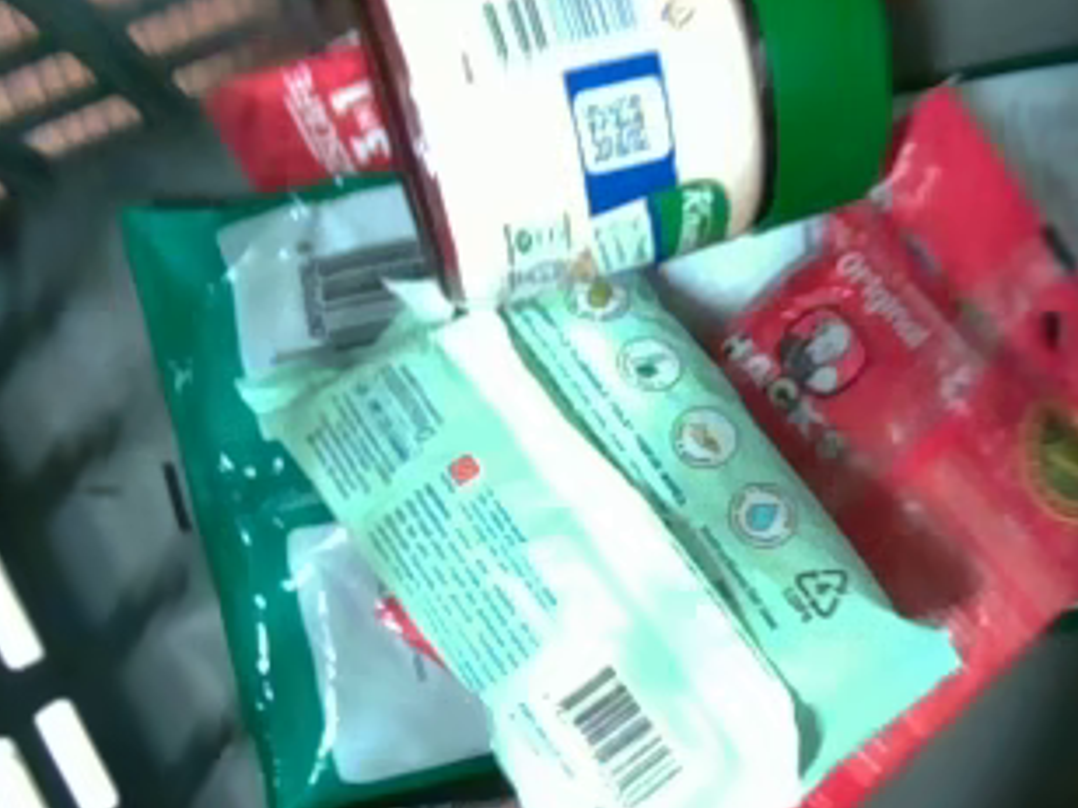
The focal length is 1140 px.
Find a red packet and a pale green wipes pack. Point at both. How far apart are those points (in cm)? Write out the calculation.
Red packet: pixel (292, 110), depth ≈ 23.3 cm
Pale green wipes pack: pixel (533, 564), depth ≈ 21.0 cm
Gap in the image plane ≈ 10.6 cm
Depth gap = 23.3 − 21.0 = 2.3 cm
Distance = √(gap in the image plane² + depth gap²) = √(10.6² + 2.3²) = 10.8 cm
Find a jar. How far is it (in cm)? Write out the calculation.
Pixel: (624, 36)
Opposite edges: (394, 132), (880, 14)
Apparent span = √((880 − 394)² + (132 − 14)²) = 500 px
Actual span ≈ 8.5 cm
Distance from the camera = focal length × actual span / apparent span = 1140 × 8.5 / 500 = 19.4 cm
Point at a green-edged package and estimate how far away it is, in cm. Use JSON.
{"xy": [383, 743], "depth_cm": 25.8}
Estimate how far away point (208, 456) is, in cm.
24.9
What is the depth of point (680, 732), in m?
0.20
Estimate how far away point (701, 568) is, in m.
0.21
